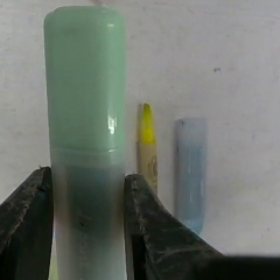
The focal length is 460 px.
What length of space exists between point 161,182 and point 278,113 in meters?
0.149

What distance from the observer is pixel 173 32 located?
0.312 metres

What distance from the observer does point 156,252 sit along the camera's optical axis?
0.083 m

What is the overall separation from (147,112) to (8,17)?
0.360 feet

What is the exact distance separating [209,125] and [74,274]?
222 millimetres

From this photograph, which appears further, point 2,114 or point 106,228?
point 2,114

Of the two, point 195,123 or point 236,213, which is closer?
point 195,123

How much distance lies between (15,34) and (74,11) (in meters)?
0.119

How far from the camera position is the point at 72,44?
12.7 centimetres

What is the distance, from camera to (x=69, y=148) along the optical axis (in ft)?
0.450

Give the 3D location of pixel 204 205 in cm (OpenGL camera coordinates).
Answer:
(5.0, -5.1, -36.4)

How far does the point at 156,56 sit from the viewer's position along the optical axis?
1.000 ft

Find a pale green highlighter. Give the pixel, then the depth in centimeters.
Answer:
[84,197], 14.1 centimeters

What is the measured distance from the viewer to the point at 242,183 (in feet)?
1.296

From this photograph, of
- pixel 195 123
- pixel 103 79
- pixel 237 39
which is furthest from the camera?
pixel 237 39

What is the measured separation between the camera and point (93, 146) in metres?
0.136

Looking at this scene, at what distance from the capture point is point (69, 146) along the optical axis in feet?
0.449

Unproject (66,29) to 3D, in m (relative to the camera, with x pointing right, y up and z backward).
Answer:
(-0.021, 0.031, -0.126)
